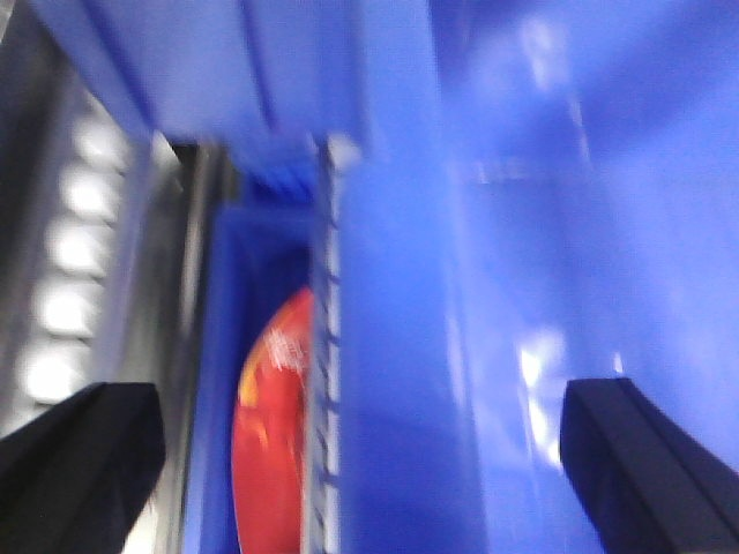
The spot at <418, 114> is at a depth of 14.3cm.
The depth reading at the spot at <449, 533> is 12.7cm.
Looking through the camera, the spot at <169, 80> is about 30.1cm away.
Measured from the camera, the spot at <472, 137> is 28.9cm away.
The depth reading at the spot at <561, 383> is 27.3cm.
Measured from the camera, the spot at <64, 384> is 30.6cm away.
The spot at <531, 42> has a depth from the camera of 23.1cm.
